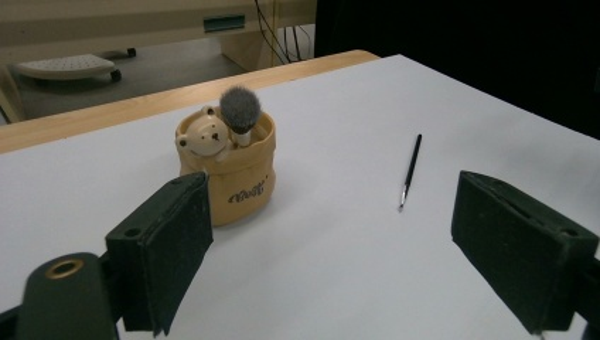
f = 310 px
How much jaw opening does the brush @ (241, 111) require? I need it in centimeters.
2.1
Depth estimate for the brush @ (241, 111), please. I need it in centimeters.
17.1
